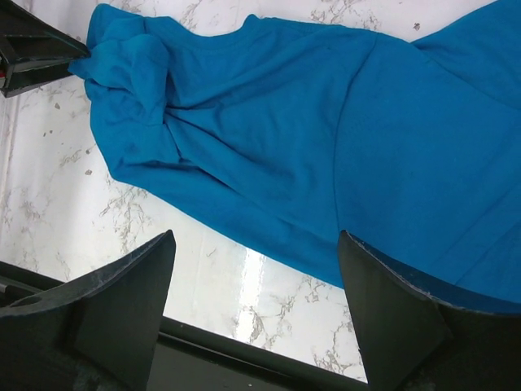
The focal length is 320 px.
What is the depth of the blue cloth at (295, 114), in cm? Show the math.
Actual size: about 23.0 cm
Edges: (295, 22), (295, 268)
Size in the image = 268 - 22 = 246 px
Distance = focal length * actual size / size in the image = 320 * 23.0 / 246 = 29.9 cm
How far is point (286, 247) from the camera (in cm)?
29.3
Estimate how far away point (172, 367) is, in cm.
33.1
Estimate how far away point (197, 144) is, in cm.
30.7
